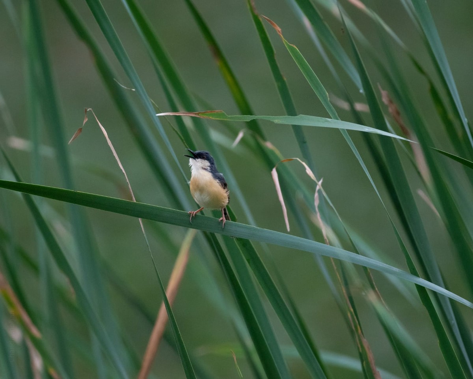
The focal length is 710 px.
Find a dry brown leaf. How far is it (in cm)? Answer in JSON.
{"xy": [280, 196], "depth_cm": 83.4}
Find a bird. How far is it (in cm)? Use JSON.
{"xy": [207, 184], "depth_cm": 97.9}
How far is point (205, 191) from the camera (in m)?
0.968
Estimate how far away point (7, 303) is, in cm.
87.6
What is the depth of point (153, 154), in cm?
81.6
